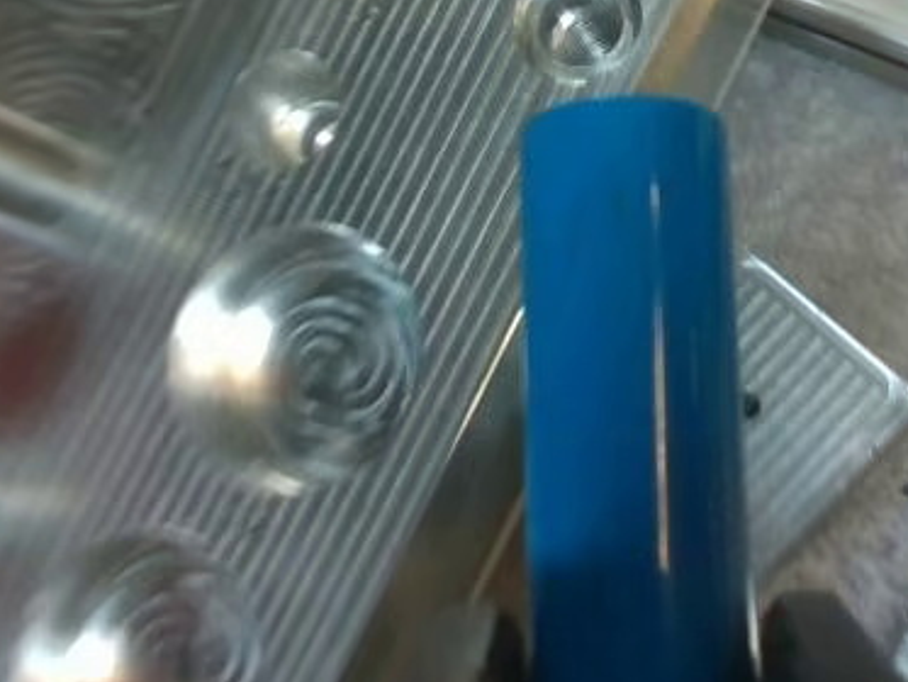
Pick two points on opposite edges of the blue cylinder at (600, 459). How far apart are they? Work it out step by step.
True size ~ 1.4 cm
Edges: (523, 464), (740, 451)
Size in pixels = sqrt((740 - 523)**2 + (464 - 451)**2) = 217 px
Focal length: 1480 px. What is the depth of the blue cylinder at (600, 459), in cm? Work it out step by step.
Distance = focal length * true size / size in pixels = 1480 * 1.4 / 217 = 9.5 cm
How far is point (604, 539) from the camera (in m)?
0.089
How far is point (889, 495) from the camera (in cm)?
25.5
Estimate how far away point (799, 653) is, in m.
0.085
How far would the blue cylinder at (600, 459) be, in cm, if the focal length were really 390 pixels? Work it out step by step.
Distance = focal length * true size / size in pixels = 390 * 1.4 / 217 = 2.5 cm
